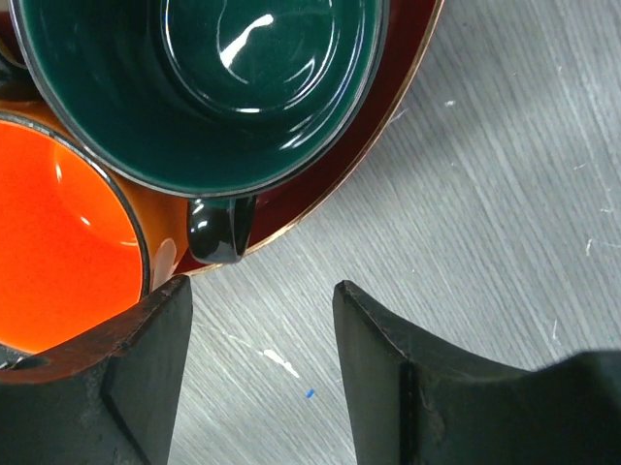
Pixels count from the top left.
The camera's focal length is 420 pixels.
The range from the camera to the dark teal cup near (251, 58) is 136 millimeters.
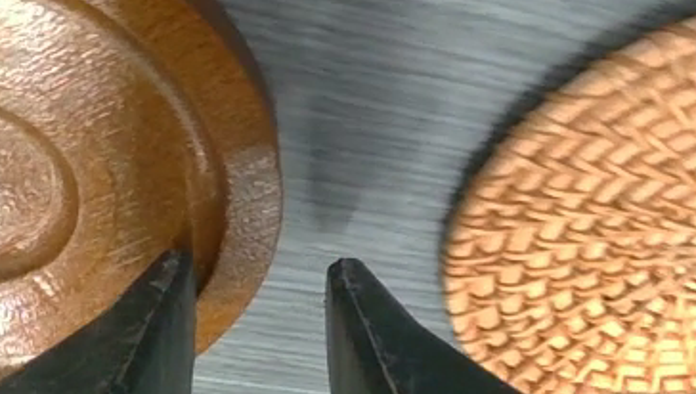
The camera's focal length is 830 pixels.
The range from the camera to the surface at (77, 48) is 117 millimeters.
